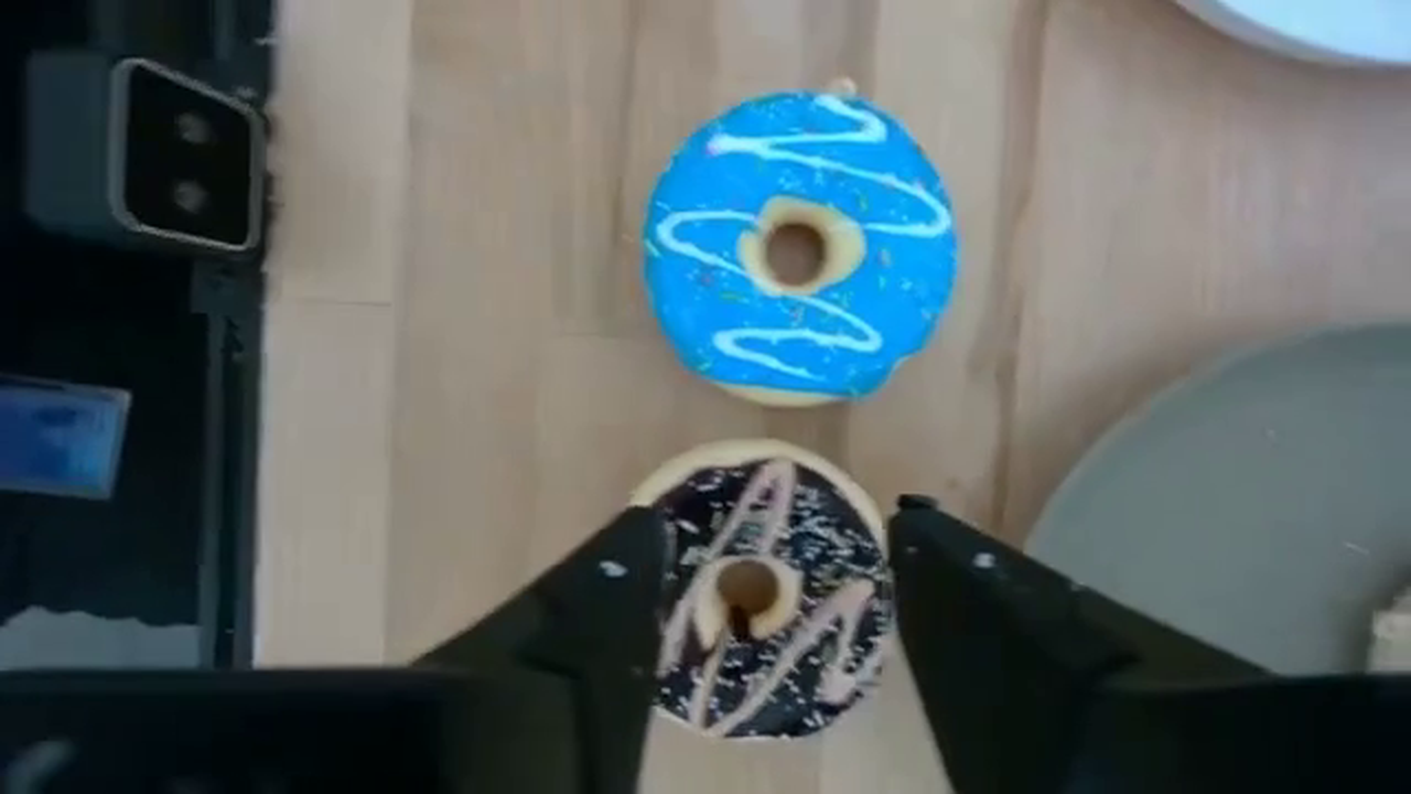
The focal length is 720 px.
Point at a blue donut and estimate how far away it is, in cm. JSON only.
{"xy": [805, 146], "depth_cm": 18.2}
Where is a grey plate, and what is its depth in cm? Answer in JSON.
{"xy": [1226, 517], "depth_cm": 20.1}
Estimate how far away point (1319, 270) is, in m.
0.198
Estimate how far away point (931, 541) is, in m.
0.085
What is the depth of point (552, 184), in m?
0.216
